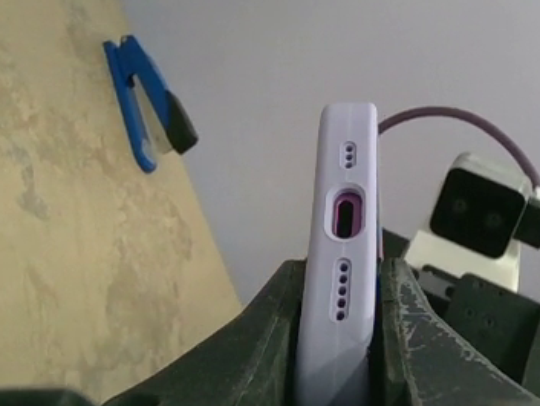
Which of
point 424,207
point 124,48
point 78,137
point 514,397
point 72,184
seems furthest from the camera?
point 424,207

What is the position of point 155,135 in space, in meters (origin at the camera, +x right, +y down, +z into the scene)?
(-0.121, -0.074, 0.742)

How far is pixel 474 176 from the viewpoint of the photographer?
31.3cm

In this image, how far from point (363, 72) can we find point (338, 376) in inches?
29.46

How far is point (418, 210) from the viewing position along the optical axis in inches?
32.07

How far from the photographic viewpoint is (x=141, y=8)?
0.873 m

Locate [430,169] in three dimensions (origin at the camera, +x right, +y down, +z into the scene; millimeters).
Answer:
(203, -42, 808)

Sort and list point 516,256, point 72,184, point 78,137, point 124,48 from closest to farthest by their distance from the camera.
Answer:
point 516,256 → point 72,184 → point 78,137 → point 124,48

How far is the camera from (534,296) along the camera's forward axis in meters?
0.791

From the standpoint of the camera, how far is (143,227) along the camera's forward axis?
651 millimetres

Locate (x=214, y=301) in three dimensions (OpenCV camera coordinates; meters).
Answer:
(-0.057, 0.108, 0.760)

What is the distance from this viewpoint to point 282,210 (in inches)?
33.54

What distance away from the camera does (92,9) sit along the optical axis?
743 mm

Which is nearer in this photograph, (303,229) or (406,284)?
(406,284)

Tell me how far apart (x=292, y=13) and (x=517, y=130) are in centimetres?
32.2

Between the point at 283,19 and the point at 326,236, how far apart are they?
29.79 inches

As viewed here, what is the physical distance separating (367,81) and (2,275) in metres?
0.516

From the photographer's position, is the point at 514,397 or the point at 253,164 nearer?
the point at 514,397

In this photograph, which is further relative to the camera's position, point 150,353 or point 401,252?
point 150,353

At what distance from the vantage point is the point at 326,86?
0.829m

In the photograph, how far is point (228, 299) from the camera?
80.0cm

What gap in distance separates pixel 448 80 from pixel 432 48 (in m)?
0.046

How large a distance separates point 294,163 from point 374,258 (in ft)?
2.409
